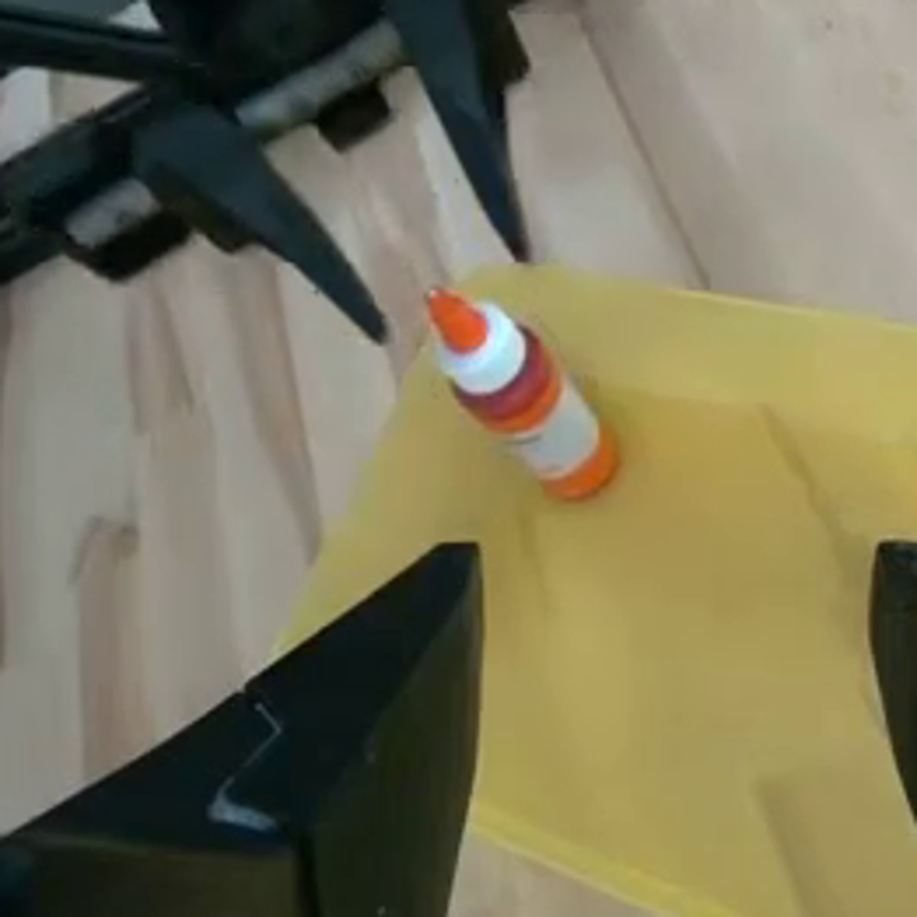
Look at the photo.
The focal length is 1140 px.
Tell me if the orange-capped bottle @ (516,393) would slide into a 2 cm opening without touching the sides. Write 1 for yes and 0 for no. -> 0
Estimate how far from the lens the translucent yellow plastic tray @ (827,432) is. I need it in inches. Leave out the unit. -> 16.3
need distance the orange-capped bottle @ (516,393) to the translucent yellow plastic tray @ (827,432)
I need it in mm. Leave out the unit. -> 120
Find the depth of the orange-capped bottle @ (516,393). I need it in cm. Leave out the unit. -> 36.9
